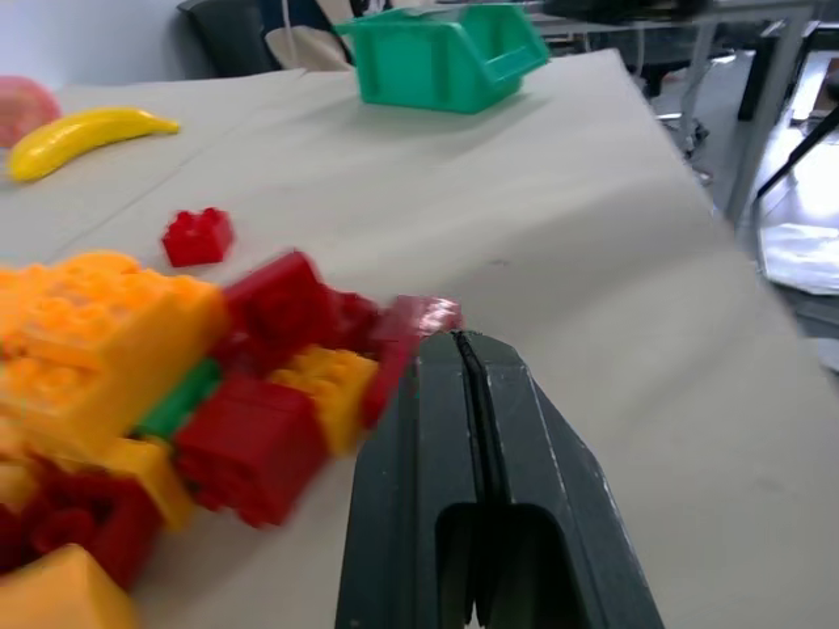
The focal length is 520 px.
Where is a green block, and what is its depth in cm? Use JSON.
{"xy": [176, 401], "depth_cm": 16.7}
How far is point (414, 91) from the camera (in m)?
0.504
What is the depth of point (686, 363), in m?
0.202
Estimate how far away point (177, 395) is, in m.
0.169
